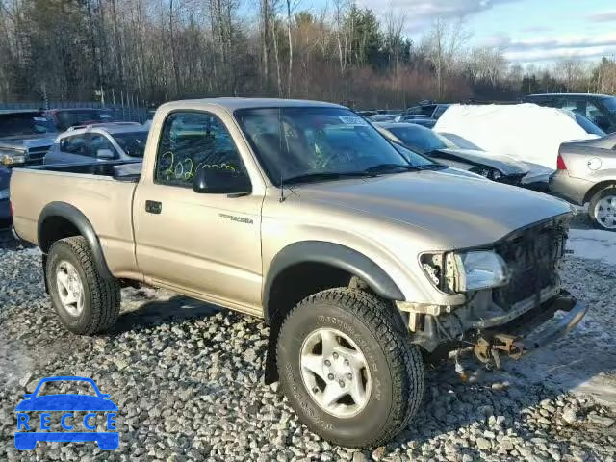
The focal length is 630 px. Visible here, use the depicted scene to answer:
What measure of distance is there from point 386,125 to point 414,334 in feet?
31.3

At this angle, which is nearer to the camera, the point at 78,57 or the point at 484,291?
the point at 484,291

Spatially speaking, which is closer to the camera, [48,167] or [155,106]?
[48,167]

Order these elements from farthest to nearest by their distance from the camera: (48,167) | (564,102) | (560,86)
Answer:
1. (560,86)
2. (564,102)
3. (48,167)

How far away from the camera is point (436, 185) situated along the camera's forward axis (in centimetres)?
400

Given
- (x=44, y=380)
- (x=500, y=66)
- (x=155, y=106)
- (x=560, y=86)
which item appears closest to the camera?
(x=44, y=380)

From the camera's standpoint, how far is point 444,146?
39.8 feet

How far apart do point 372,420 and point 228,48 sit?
158ft

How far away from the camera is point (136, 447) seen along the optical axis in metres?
3.56

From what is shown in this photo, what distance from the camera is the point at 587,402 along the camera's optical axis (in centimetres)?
392

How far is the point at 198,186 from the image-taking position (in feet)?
12.4

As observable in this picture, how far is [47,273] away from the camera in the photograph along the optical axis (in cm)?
550

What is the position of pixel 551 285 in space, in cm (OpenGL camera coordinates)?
(150, -34, -387)

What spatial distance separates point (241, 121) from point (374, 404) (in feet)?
6.70

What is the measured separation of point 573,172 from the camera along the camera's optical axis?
930 cm

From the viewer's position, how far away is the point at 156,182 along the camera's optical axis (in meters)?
4.51

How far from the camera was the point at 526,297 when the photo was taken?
3615mm

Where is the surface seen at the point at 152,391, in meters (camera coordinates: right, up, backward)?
(-1.05, -1.09, -4.24)

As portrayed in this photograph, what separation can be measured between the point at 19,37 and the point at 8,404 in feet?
158

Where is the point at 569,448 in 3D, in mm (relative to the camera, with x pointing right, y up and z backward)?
(1432, -1189, -3426)

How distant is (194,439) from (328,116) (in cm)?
247

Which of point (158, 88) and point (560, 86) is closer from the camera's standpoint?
point (158, 88)

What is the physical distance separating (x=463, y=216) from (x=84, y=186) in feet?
10.2
